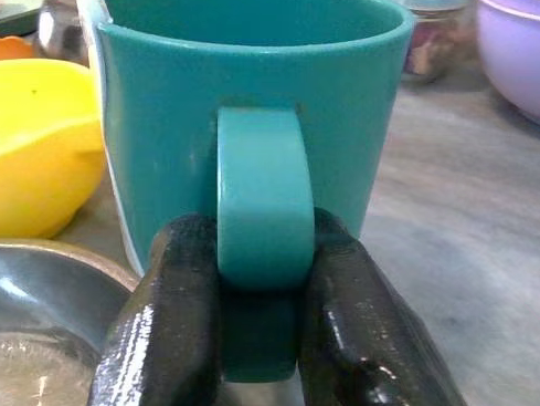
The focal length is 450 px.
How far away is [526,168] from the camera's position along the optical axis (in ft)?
0.712

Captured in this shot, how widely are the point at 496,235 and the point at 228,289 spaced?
0.147m

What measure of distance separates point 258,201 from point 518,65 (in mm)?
219

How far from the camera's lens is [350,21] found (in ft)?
0.471

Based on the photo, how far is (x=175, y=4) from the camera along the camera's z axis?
145 millimetres

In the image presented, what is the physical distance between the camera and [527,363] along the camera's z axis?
13.5cm

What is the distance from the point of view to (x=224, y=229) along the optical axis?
0.213ft

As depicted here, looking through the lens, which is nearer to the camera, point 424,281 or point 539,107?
point 424,281

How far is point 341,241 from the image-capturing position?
7.6cm

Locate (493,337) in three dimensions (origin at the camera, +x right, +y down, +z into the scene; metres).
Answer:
(0.069, 0.042, 0.142)

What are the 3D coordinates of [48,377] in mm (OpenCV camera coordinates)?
(-65, 51, 125)

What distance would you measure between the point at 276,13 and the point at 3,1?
1.592 feet

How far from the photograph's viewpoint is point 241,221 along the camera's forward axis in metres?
0.064

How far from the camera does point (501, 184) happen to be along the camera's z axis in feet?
0.686

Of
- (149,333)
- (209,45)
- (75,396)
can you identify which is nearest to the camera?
(149,333)

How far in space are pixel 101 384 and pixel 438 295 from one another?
130mm

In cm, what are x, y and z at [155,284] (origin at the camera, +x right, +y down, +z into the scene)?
(-1.7, 1.2, 6.5)

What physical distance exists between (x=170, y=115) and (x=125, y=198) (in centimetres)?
4.0

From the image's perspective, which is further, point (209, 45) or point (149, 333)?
point (209, 45)

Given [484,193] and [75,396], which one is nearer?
[75,396]

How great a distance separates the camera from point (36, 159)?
15.2cm

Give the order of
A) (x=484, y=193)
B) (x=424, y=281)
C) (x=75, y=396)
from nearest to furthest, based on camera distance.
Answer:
1. (x=75, y=396)
2. (x=424, y=281)
3. (x=484, y=193)

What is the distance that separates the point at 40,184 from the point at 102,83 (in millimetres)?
74
